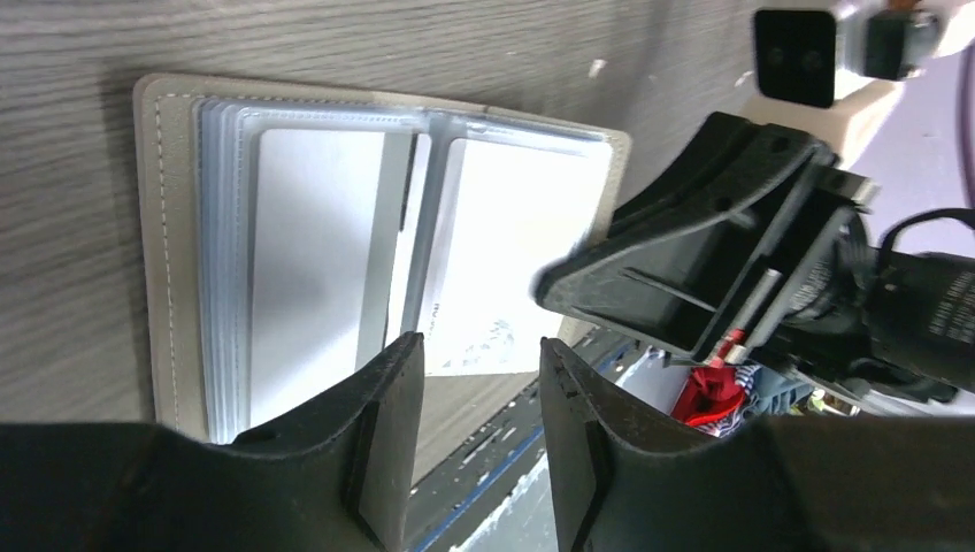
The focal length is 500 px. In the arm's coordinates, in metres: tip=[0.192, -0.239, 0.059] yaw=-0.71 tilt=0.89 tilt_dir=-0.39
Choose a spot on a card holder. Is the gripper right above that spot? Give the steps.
Card holder: pixel (360, 215)
Spot straight below the gripper: (397, 290)
Gap right in the picture ≈ -0.009 m
Gap up in the picture ≈ 0.032 m
Picture right, in the arm's axes = (cos(yaw), sin(yaw)) = (cos(-0.71), sin(-0.71)) = (0.758, -0.652)
Picture up, in the arm's axes = (-sin(yaw), cos(yaw)) = (0.652, 0.758)
Move = gap right · picture right + gap up · picture up = -0.009 · (0.758, -0.652) + 0.032 · (0.652, 0.758) = (0.014, 0.030) m
Target = tip + move = (0.192, -0.239) + (0.014, 0.030) = (0.206, -0.209) m
Length of the move = √(0.014² + 0.030²) = 0.033 m
Lined up (within 0.02 m)? 0.033 ≥ 0.02, so no
